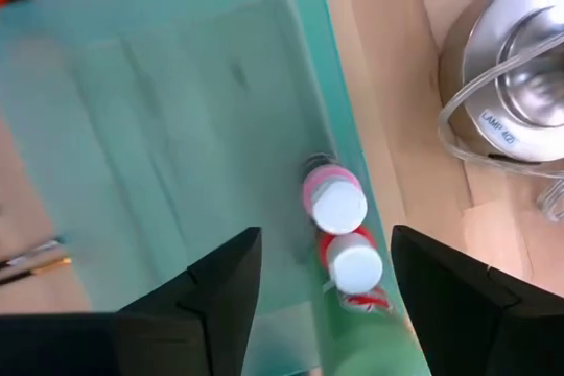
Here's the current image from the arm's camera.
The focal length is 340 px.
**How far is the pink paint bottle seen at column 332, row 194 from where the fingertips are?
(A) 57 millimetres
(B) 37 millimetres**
A

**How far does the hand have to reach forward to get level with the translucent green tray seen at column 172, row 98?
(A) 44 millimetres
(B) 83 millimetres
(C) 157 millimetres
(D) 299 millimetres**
C

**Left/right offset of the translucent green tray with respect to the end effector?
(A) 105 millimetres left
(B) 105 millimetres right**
A

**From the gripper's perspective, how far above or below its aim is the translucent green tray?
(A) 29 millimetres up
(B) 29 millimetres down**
A

